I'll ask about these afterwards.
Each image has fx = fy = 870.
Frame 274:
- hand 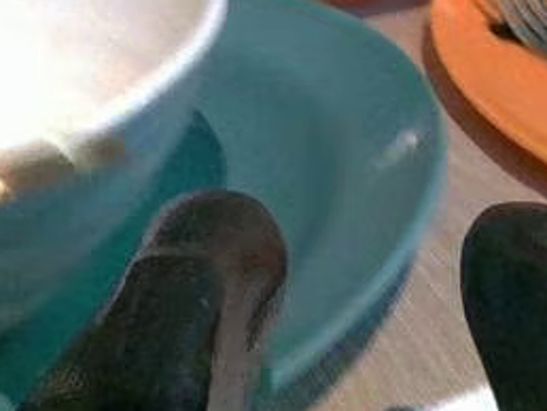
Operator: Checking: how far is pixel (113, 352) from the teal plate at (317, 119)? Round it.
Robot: Roughly 6 in.
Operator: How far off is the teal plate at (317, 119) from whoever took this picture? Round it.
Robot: Roughly 9 in from the viewpoint.
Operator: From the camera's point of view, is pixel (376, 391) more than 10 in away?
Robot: Nope.
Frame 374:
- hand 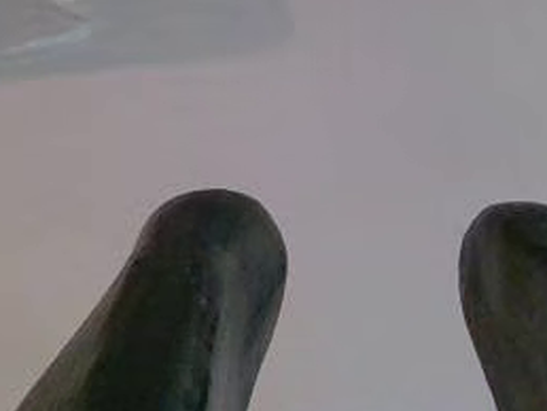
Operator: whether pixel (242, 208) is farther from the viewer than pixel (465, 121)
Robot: Nope.
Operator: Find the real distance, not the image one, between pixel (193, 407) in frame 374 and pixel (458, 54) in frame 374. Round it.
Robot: Estimated: 15 in.
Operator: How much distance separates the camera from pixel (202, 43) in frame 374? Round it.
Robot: Roughly 18 in.
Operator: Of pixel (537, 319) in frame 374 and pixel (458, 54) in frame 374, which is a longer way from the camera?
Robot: I'd go with pixel (458, 54) in frame 374.
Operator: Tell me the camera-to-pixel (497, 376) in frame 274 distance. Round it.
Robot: 4 in, roughly.
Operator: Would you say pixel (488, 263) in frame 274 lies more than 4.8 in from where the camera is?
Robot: Nope.
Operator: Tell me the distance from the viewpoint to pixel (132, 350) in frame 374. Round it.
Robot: 3 in from the camera.
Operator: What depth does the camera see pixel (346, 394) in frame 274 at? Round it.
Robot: 7 in from the camera.
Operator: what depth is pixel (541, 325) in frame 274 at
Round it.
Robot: It's about 3 in away.
